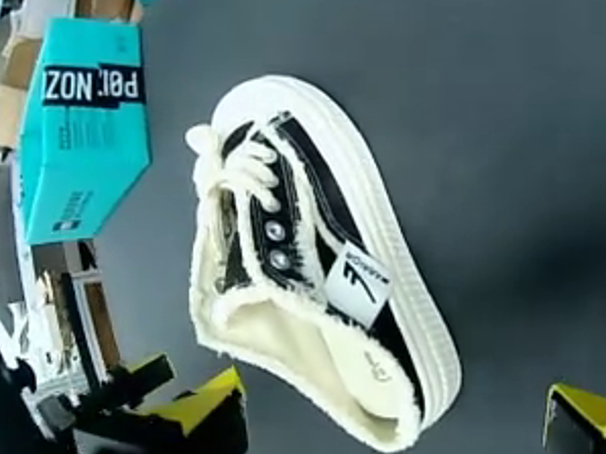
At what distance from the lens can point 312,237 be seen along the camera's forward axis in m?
0.226

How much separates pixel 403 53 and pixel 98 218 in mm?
603

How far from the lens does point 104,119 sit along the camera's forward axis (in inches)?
19.11

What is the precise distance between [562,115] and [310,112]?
148 millimetres

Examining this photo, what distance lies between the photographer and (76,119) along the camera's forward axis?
458 millimetres

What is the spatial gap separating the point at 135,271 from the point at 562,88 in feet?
1.918

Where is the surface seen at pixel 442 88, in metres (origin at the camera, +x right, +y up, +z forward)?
(0.076, 0.079, 0.223)

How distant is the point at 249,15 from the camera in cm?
35.4

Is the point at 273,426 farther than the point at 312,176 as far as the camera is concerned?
Yes

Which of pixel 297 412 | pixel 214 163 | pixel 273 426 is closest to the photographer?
pixel 214 163

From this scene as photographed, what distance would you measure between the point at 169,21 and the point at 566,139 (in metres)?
0.481

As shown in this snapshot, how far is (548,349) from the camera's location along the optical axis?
0.623 feet

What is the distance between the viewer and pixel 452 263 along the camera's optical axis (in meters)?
0.229

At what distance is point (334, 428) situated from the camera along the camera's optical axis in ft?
1.043

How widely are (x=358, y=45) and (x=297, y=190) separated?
0.359 ft

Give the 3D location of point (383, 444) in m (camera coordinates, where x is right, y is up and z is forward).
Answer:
(0.042, -0.127, 0.222)

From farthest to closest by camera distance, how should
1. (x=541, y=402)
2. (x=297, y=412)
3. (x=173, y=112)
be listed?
(x=173, y=112), (x=297, y=412), (x=541, y=402)

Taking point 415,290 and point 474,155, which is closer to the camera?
point 474,155

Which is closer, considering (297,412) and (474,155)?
(474,155)

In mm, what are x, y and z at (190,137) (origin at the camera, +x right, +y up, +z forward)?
(-75, 57, 269)

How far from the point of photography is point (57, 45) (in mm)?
456

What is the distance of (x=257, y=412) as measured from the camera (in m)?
0.399

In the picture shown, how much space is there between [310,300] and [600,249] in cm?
14.3
